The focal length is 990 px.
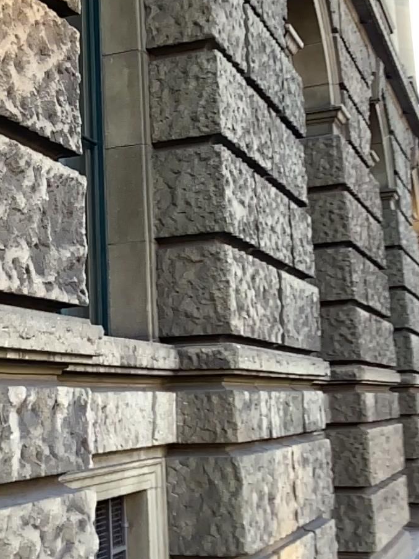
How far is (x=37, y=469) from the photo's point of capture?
2791 mm

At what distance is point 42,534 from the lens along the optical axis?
278 cm

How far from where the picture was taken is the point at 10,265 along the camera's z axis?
274cm

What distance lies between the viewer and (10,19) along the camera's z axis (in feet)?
9.31

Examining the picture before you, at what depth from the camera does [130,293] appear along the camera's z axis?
4.93m

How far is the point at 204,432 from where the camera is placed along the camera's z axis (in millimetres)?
4891

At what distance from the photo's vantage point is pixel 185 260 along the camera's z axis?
4.89 meters

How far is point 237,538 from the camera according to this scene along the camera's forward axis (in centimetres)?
510

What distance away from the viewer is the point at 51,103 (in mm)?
3118
